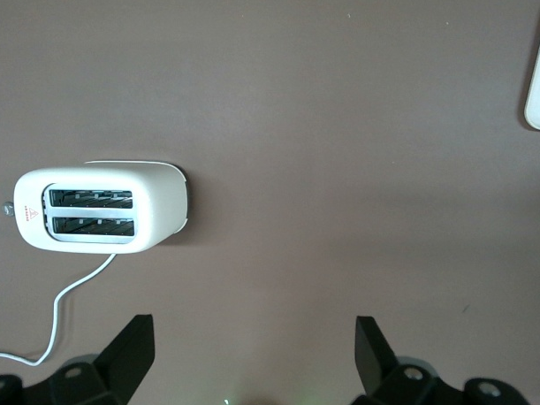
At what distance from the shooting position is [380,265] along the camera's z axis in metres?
0.642

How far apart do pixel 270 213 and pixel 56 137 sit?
0.437 meters

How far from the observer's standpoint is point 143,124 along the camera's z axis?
2.103 feet

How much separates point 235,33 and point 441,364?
738 millimetres

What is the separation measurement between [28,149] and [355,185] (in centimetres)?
63.0

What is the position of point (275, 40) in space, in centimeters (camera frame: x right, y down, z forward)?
(0.9, -28.2, 59.8)

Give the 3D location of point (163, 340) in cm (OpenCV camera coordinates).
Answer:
(-22.0, 28.7, 70.7)

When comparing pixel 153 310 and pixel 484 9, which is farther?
pixel 153 310

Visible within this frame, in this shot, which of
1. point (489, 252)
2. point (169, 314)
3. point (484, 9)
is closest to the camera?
point (484, 9)

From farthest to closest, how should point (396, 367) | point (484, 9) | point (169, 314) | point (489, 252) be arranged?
point (169, 314) → point (489, 252) → point (484, 9) → point (396, 367)

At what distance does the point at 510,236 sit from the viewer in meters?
0.613

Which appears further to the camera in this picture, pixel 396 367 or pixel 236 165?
pixel 236 165

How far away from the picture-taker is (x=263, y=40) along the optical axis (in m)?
0.600

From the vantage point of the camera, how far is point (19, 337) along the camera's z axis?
73.6 centimetres

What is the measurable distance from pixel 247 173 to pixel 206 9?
0.295m

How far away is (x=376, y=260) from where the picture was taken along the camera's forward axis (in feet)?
2.104

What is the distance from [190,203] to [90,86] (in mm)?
284

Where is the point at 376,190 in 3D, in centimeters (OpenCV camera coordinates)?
(19.5, -2.2, 62.2)

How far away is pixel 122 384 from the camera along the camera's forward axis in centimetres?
12.3

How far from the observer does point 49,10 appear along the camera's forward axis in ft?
2.047

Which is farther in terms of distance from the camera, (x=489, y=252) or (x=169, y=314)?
(x=169, y=314)

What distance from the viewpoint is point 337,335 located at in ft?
2.203

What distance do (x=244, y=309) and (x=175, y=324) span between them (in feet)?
0.489
